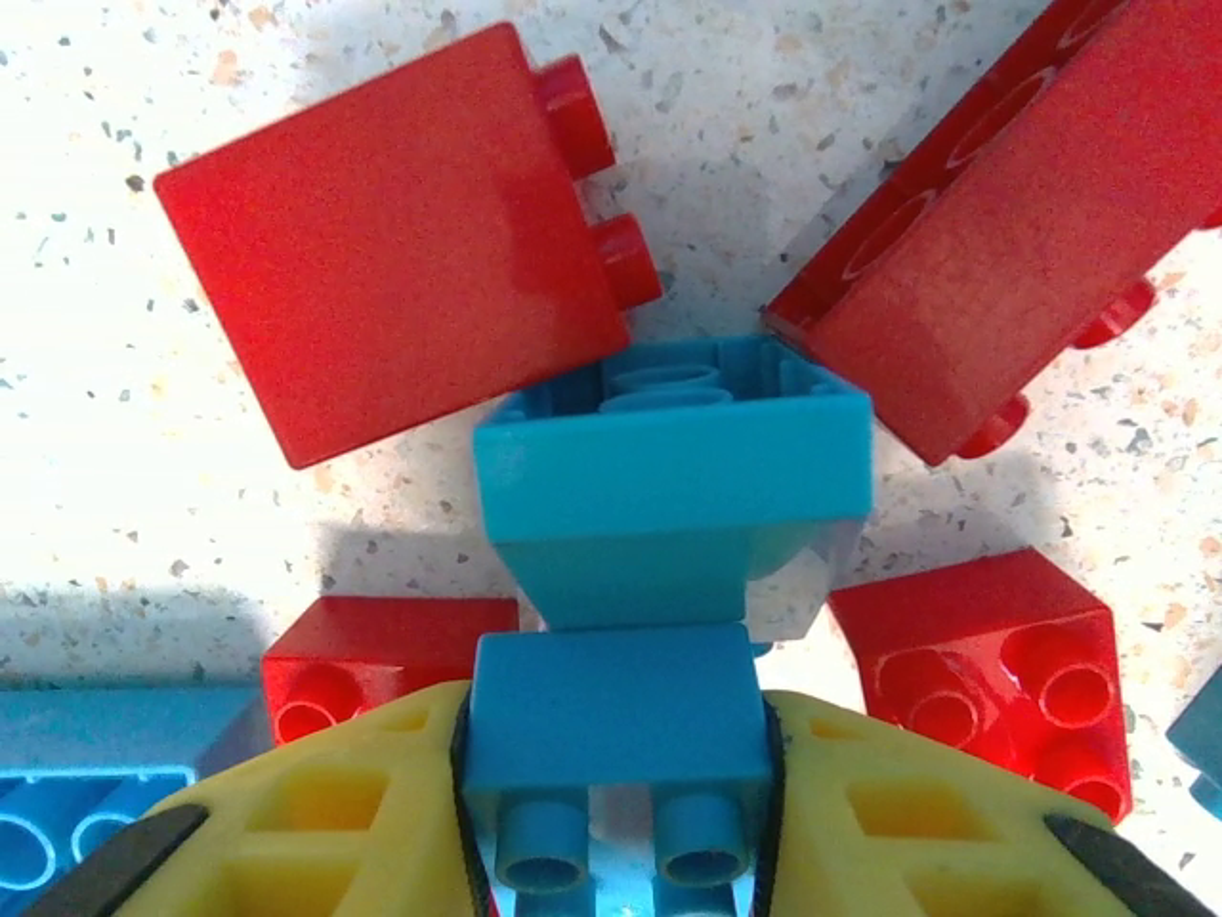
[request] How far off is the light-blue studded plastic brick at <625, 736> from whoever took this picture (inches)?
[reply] That's 2.9 in.
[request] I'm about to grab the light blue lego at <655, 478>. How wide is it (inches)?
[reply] Around 1.2 in, I'd say.
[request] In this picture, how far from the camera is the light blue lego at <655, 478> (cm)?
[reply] Roughly 6.0 cm.
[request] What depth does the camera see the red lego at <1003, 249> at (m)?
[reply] Maybe 0.068 m.
